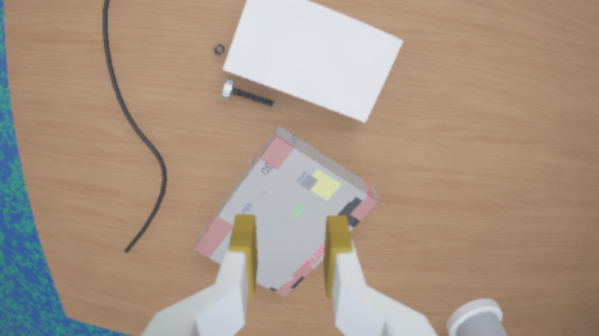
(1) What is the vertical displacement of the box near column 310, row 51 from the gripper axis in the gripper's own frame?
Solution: In the tool frame, the up-or-down offset from the tool line to the box near column 310, row 51 is 0.7 cm up.
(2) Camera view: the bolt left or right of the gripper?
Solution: The lateral correction needed for the bolt is to the left.
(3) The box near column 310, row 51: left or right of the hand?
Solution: In this image, the box near column 310, row 51 sits on the gripper's right.
